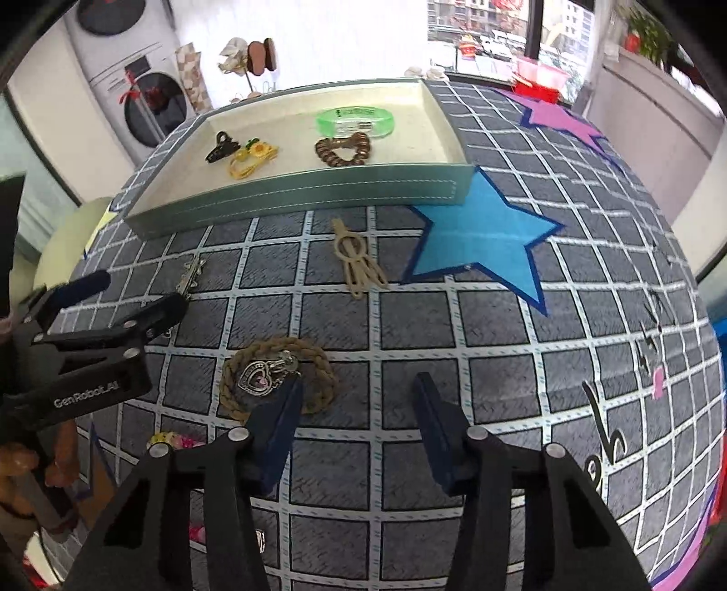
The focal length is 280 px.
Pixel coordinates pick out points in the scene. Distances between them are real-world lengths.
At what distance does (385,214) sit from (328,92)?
8.66 inches

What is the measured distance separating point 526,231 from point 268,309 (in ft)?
0.576

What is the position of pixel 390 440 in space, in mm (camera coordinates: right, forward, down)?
(16, 115, 58)

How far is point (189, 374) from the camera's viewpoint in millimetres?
140

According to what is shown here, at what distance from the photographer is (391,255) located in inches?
6.36

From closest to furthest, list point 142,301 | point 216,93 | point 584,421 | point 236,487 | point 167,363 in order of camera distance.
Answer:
point 236,487
point 584,421
point 167,363
point 142,301
point 216,93

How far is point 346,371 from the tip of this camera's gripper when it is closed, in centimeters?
0.9

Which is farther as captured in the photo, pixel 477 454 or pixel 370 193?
pixel 370 193

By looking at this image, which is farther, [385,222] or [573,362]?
[385,222]

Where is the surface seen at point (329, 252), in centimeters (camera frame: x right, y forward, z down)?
(-1.6, 16.8, -3.5)

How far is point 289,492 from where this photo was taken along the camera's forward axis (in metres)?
0.108

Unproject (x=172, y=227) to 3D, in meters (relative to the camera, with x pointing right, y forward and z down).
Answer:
(-0.156, 0.194, -0.071)

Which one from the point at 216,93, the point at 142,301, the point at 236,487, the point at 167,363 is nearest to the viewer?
the point at 236,487

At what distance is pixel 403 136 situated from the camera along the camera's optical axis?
0.224m

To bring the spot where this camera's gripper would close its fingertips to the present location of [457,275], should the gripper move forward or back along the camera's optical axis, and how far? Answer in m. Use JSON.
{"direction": "forward", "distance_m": 0.022}

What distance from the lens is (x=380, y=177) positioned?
0.159 metres

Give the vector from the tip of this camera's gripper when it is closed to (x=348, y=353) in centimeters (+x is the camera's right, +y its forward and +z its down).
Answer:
(-0.5, 0.8, -1.5)

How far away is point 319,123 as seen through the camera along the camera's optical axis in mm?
226

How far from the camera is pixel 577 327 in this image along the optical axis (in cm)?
12.6

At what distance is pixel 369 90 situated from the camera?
0.839 feet

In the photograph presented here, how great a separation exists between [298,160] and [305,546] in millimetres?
272

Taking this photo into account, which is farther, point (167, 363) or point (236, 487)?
point (167, 363)

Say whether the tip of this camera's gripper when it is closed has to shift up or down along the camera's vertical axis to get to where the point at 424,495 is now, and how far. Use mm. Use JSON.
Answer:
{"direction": "down", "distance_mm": 46}

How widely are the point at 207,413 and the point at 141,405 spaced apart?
58 mm

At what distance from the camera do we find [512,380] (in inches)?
4.72

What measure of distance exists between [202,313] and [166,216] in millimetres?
100

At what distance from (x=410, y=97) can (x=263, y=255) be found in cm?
26.4
